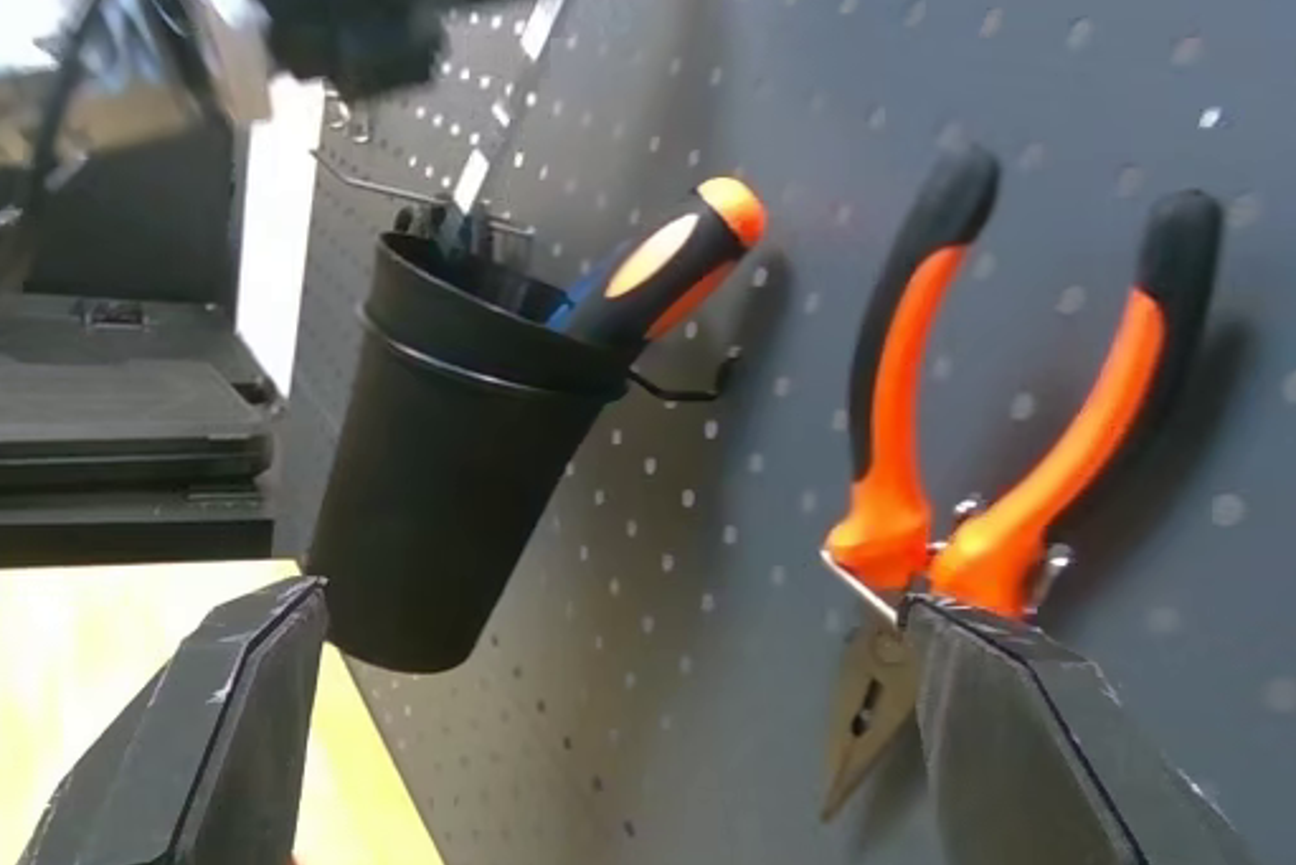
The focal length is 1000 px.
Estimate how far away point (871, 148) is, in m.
0.262
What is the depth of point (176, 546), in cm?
96.9
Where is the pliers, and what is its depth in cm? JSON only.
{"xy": [997, 559], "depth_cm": 21.0}
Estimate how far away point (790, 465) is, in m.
0.291
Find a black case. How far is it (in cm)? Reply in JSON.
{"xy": [1, 424], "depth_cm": 90.5}
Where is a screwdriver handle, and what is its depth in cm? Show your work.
Location: (655, 285)
Edges: (640, 245), (695, 305)
Span in pixels = sqrt((695 - 640)^2 + (305 - 245)^2) = 81 px
Real span: about 2.3 cm
Distance from the camera = focal length * real span / span in pixels = 1000 * 2.3 / 81 = 28.4 cm
